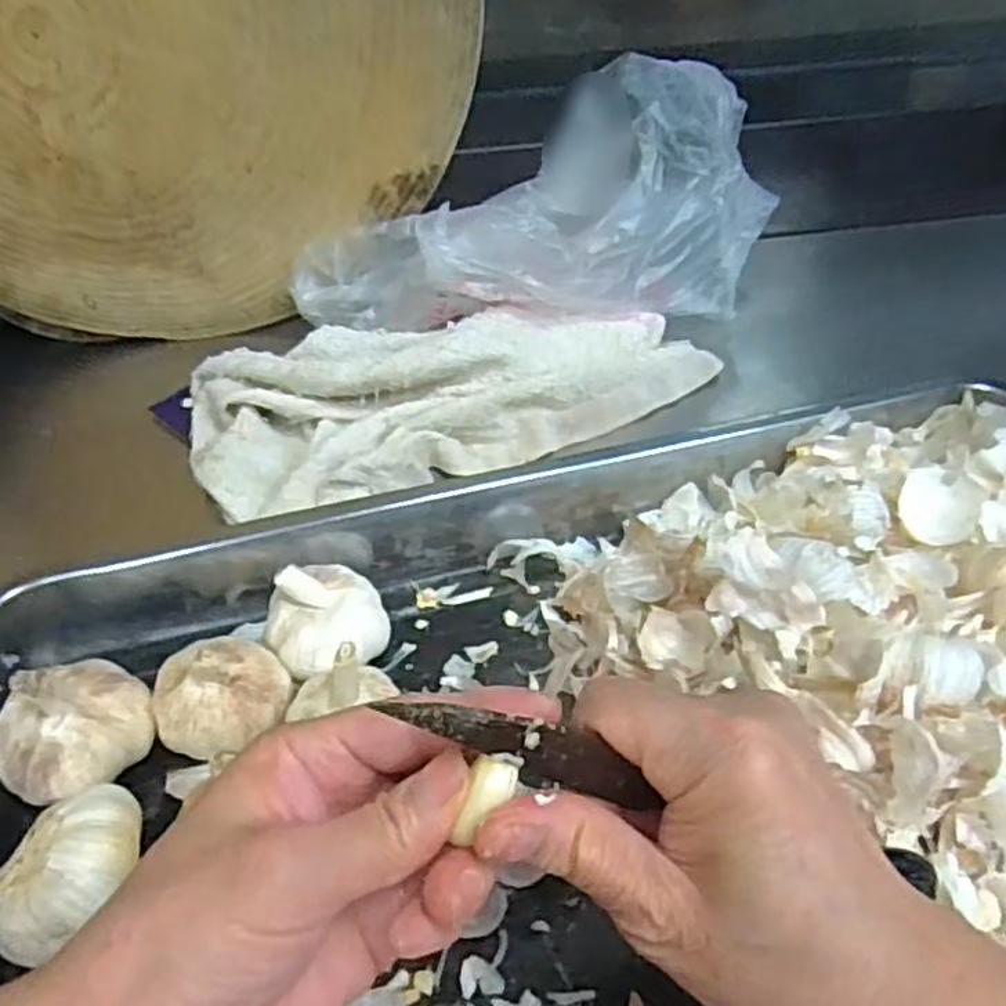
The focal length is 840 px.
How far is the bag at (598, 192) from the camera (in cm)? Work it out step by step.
Edge pixels: (302, 256), (763, 232)
Physical size ≈ 31.9 cm
Size in pixels = √((763 - 302)² + (256 - 232)²) = 462 px
Depth = focal length × physical size / size in pixels = 840 × 31.9 / 462 = 58.0 cm
